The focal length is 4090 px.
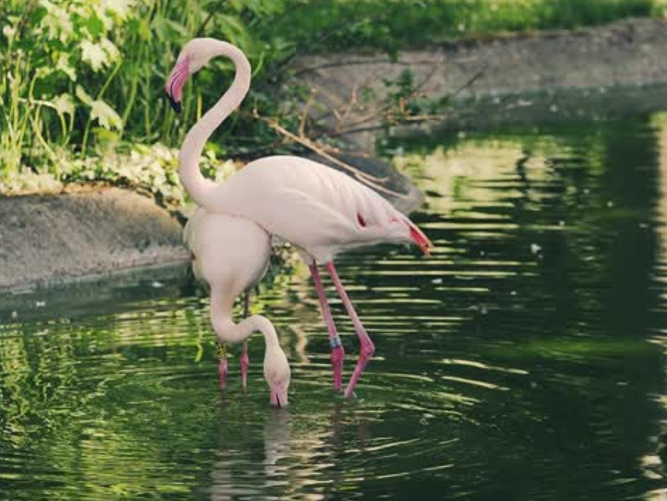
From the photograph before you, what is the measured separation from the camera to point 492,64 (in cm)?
4311

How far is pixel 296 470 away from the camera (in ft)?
47.0

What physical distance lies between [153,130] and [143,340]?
7.85 m

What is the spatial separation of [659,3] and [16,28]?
24646 millimetres

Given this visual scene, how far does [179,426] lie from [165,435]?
12.7 inches

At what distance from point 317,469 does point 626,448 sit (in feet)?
3.94

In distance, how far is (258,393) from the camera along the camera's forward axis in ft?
56.3

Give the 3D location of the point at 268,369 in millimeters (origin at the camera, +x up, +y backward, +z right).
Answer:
(-469, -16174, -257)

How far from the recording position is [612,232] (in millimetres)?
25285

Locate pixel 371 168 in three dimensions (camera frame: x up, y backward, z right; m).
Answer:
(0.57, -28.48, 0.27)

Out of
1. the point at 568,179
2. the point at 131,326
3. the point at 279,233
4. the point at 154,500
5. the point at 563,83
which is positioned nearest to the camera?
the point at 154,500

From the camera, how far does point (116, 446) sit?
49.5ft

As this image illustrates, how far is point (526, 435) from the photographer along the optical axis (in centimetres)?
1527

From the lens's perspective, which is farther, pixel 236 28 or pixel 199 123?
pixel 236 28

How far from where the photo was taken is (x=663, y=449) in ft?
48.4

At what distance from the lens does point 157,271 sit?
23868mm

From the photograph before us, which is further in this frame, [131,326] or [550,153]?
[550,153]

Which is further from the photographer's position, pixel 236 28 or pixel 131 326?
pixel 236 28

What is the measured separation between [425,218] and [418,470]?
12.7m

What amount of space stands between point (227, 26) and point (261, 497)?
1289cm

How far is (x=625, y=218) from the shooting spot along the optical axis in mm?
26565

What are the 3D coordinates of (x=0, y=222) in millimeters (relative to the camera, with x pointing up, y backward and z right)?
(159, -23093, -1879)

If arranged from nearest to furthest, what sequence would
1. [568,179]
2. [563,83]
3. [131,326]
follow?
[131,326] → [568,179] → [563,83]
